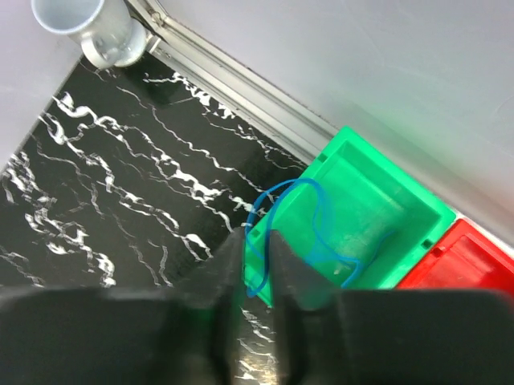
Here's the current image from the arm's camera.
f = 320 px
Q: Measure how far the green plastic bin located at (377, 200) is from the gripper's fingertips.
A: about 227 mm
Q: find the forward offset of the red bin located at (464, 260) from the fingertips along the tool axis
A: about 70 mm
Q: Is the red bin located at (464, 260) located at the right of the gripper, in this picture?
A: yep
